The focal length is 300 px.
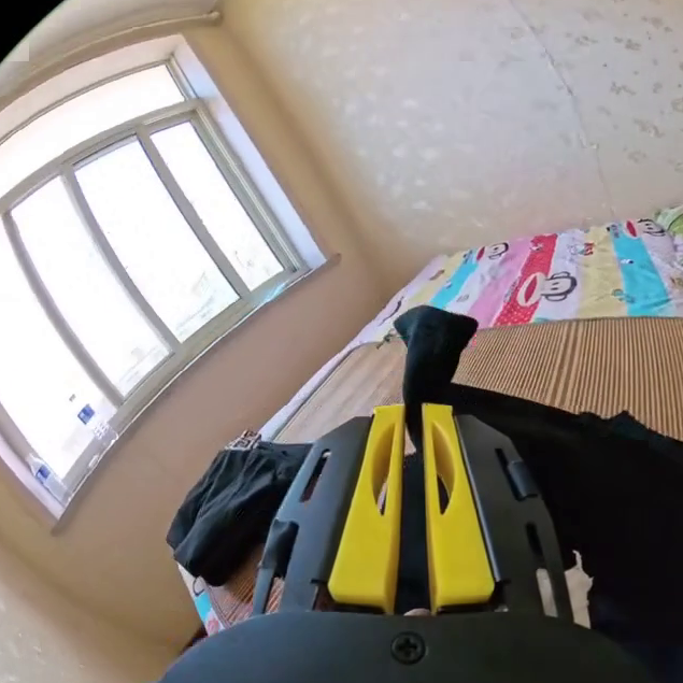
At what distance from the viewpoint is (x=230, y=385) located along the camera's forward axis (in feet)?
5.545

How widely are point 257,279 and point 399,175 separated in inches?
44.53

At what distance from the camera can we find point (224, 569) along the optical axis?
53.0cm

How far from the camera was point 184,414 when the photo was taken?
1525 mm

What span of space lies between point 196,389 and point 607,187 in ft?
7.637

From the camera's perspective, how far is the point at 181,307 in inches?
69.70

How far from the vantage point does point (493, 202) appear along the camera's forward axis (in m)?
1.508

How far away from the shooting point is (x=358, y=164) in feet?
6.288

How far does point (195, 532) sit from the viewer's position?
1.836ft

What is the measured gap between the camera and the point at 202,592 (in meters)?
0.559

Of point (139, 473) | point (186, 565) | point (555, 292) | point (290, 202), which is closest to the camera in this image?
point (186, 565)

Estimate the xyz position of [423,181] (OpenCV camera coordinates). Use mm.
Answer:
(442, -1001, 1719)

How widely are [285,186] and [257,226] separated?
1.092ft

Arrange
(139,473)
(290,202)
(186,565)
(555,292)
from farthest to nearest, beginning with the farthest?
(290,202), (139,473), (555,292), (186,565)

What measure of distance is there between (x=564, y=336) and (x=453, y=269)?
1.031 meters

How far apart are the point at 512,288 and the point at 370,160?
1.362 m

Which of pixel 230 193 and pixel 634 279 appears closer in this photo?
pixel 634 279

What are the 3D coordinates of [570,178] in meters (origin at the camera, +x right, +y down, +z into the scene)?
(1.041, -0.897, 1.132)

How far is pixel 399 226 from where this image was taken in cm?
201.1

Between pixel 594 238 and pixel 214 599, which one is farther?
pixel 594 238

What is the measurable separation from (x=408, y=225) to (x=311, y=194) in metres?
0.723

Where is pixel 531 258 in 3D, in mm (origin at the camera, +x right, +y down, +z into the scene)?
(832, -425, 1196)

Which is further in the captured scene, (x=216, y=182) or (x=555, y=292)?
(x=216, y=182)
